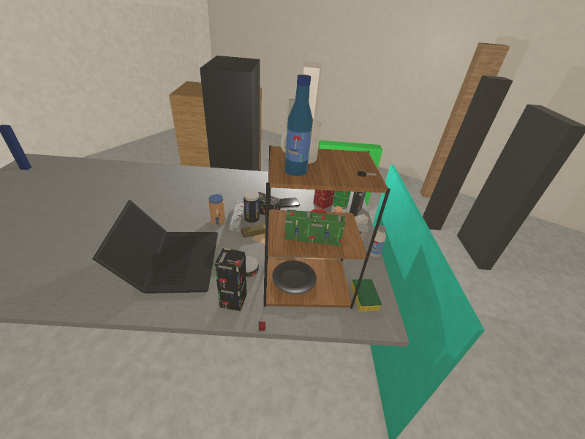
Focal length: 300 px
Which sits further from the lens, the bottle at x=299, y=129 or the sponge at x=366, y=295?
The sponge
Does the jar at x=251, y=206 fall at a range of less than 10 feet from the camera?
Yes
What's the distance to the box at x=237, y=216 from the camera position in feet?
4.4 feet
Could you estimate how far the spot at x=156, y=242 is from the camera in feet?
3.9 feet
What distance separates the spot at x=99, y=380 from the camera in feet?
5.3 feet
the camera and the spot at x=345, y=211 more than 11 feet apart?
No
Which is closer to the camera if you compare the spot at x=374, y=308 and the spot at x=395, y=284?
The spot at x=374, y=308
